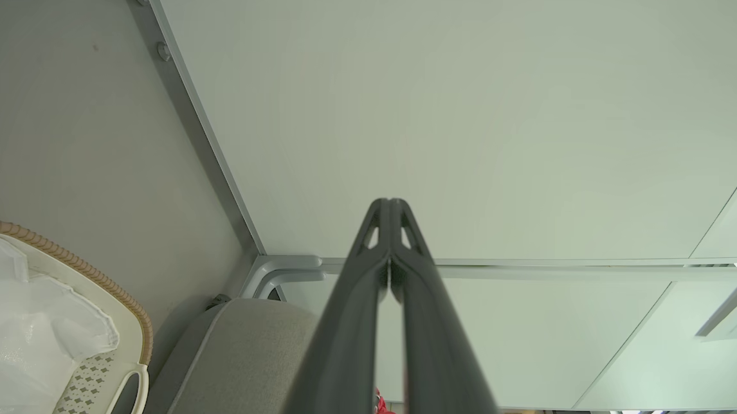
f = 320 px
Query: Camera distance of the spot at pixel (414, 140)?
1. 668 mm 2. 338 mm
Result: 1.
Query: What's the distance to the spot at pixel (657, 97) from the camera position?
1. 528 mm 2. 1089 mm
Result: 1.
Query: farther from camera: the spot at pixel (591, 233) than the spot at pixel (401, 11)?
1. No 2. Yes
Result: 2.
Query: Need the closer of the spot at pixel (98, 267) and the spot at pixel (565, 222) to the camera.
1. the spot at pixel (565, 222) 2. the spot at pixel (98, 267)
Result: 2.
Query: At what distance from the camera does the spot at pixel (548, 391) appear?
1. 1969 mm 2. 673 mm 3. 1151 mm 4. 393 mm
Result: 3.
